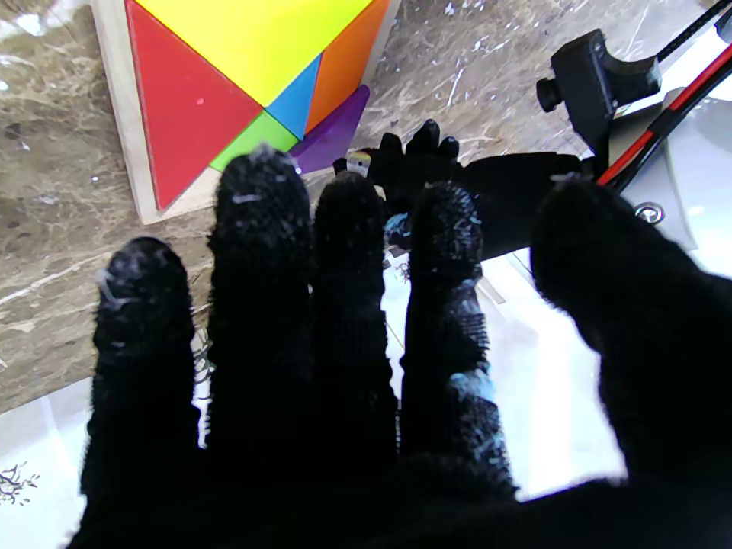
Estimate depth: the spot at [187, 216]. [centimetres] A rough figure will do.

30 centimetres

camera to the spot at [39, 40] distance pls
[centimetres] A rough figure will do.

16 centimetres

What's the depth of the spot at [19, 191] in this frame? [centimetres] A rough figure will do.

20 centimetres

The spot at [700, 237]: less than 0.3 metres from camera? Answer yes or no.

Yes

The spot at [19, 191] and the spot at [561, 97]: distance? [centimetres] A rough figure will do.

28 centimetres

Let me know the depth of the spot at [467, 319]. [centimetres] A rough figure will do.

11 centimetres

